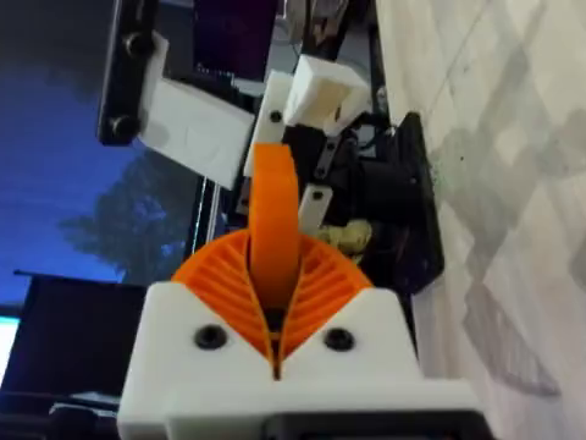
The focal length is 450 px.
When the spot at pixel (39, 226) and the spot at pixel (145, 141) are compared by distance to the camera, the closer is the spot at pixel (145, 141).
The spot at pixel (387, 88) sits 0.61 m from the camera.
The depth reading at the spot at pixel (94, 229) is 2.13 m.
